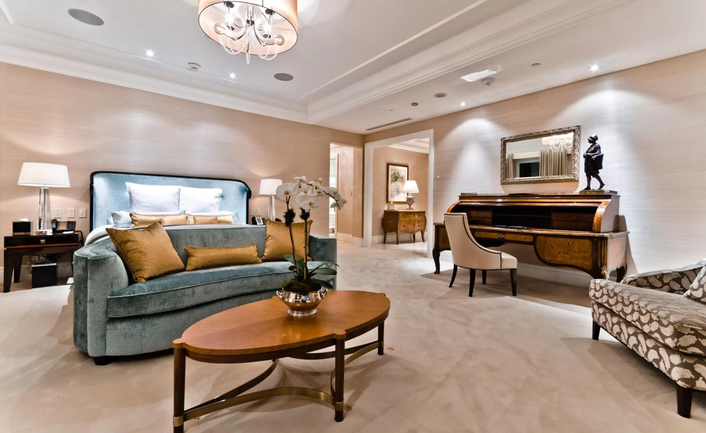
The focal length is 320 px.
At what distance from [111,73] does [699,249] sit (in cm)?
684

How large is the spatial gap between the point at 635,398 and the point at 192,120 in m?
5.45

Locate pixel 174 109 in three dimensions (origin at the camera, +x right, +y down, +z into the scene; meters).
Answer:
(-2.58, -1.54, 4.56)

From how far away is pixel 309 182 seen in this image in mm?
1646

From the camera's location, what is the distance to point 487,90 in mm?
4117

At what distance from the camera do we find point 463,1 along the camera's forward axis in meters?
2.69

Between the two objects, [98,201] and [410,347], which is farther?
[98,201]

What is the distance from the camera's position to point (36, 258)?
11.9 feet

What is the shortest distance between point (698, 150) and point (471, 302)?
2.57 m

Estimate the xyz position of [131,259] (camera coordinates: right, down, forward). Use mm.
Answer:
(-1437, 280, 2041)

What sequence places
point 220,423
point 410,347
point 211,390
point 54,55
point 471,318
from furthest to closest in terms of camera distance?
1. point 54,55
2. point 471,318
3. point 410,347
4. point 211,390
5. point 220,423

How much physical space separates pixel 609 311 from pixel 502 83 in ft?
9.51

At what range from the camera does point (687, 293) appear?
1925 millimetres

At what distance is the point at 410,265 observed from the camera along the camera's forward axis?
497cm

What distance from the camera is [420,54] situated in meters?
3.69

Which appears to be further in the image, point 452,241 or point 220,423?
point 452,241

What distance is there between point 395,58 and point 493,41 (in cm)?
119

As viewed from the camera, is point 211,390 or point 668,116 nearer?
point 211,390

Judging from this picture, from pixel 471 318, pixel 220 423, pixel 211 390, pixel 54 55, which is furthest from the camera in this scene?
pixel 54 55

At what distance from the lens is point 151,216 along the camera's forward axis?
143 inches

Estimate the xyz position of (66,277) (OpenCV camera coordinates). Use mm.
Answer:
(-3482, 735, 3822)

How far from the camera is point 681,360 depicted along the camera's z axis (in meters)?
1.45

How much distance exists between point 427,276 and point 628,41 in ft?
10.2
